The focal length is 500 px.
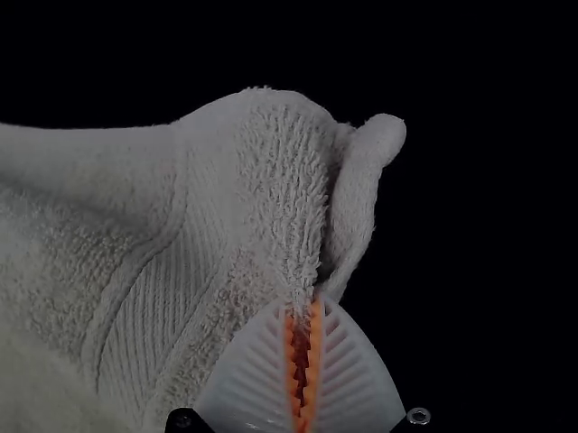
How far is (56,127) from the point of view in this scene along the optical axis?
0.781 ft
